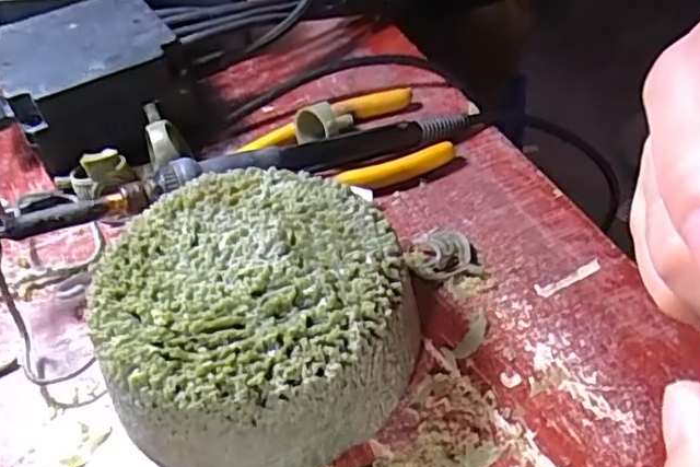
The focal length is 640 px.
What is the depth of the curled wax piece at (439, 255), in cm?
25.5
